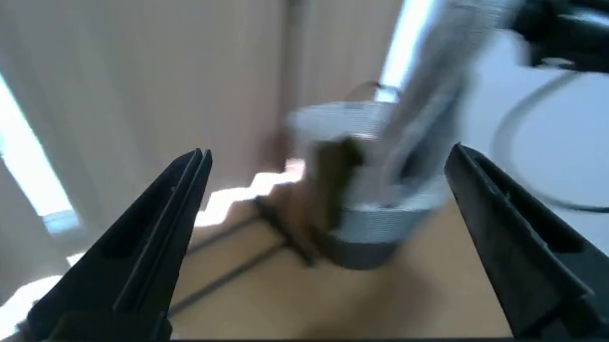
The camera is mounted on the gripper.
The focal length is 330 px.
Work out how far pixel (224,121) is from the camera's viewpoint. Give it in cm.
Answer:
Estimated at 106.3 cm.
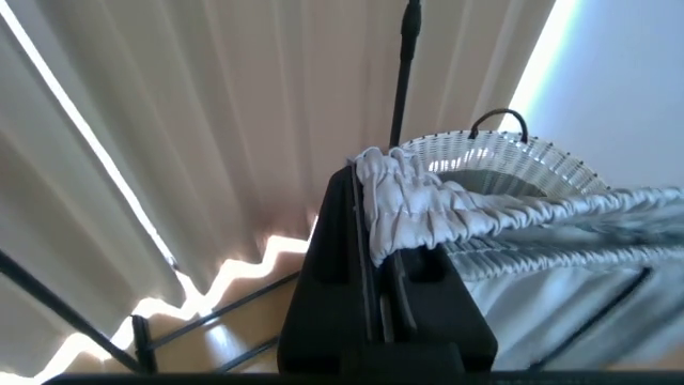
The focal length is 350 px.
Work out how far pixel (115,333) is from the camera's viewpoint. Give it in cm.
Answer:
Estimated at 101.8 cm.
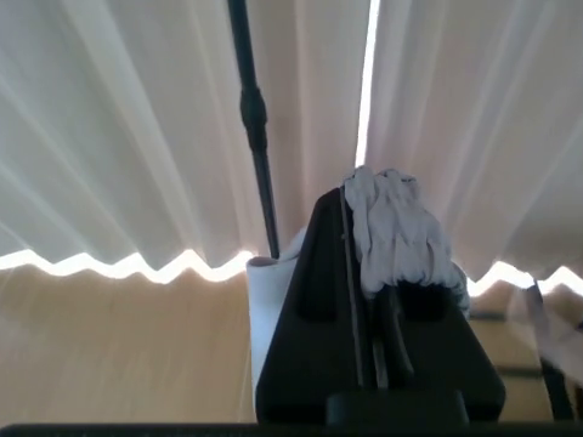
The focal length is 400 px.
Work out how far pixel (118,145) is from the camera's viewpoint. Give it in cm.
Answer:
Estimated at 93.6 cm.
